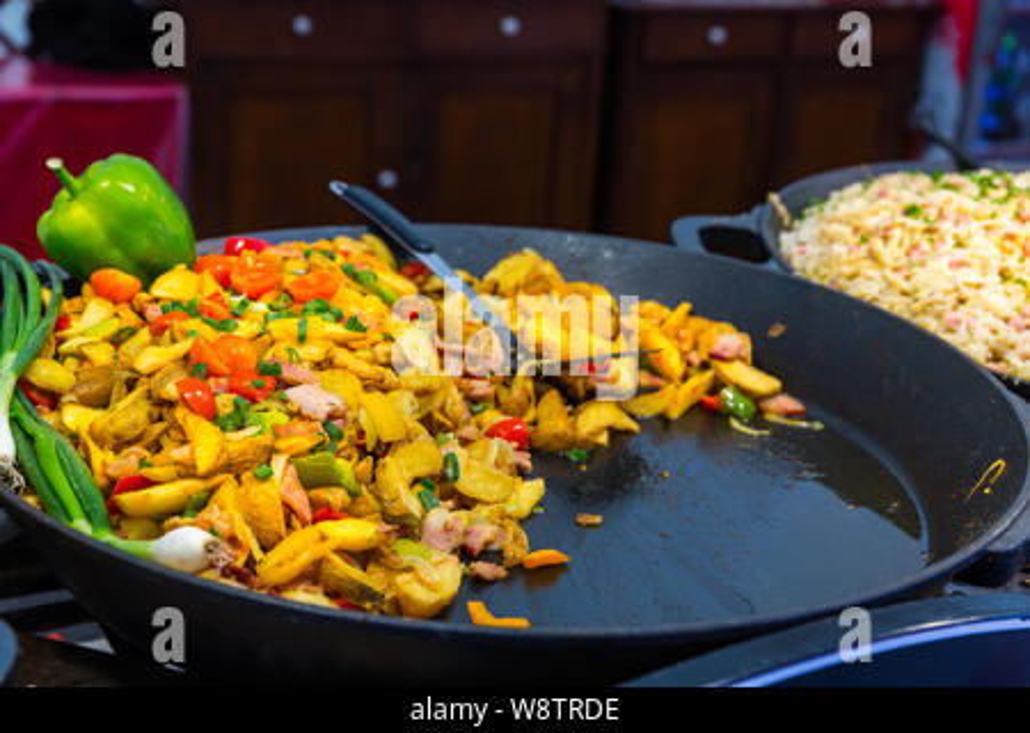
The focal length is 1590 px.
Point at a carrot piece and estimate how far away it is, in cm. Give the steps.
Position in the image: (493, 619)
Endpoints: (468, 608), (527, 626)
Size in the image = sqrt((527 - 468)^2 + (626 - 608)^2) = 62 px
True size ≈ 3.2 cm
Depth = focal length * true size / size in the image = 1590 * 3.2 / 62 = 82.1 cm
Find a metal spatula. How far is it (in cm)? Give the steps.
Position in the image: (440, 269)
Endpoints: (333, 182), (566, 365)
Size in the image = sqrt((566 - 333)^2 + (365 - 182)^2) = 296 px
True size ≈ 21.1 cm
Depth = focal length * true size / size in the image = 1590 * 21.1 / 296 = 113.3 cm
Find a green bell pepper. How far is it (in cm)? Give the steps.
Position in the image: (115, 221)
Endpoints: (46, 211), (191, 232)
Size in the image = sqrt((191 - 46)^2 + (232 - 211)^2) = 147 px
True size ≈ 9.5 cm
Depth = focal length * true size / size in the image = 1590 * 9.5 / 147 = 102.8 cm
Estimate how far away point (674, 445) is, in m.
1.032
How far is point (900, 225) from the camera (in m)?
1.228
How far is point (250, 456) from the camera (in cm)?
85.7
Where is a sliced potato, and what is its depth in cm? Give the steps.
Position in the image: (161, 498)
Endpoints: (120, 509), (209, 486)
Size in the image = sqrt((209 - 120)^2 + (509 - 486)^2) = 92 px
True size ≈ 4.8 cm
Depth = focal length * true size / size in the image = 1590 * 4.8 / 92 = 83.0 cm
